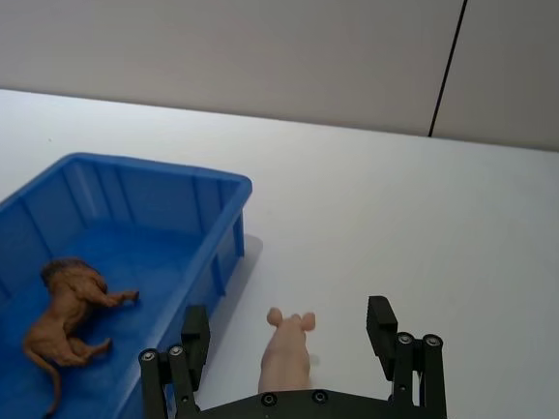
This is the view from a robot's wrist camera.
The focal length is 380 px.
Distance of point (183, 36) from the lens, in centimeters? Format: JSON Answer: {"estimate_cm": 52.4}
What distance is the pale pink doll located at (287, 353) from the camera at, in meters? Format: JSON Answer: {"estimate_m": 0.218}
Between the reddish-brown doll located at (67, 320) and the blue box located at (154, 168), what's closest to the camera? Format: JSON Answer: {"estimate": "reddish-brown doll"}
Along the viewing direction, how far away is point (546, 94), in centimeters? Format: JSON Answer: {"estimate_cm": 46.2}
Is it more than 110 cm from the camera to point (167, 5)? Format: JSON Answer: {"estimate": false}
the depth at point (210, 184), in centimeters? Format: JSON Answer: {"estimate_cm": 32.2}
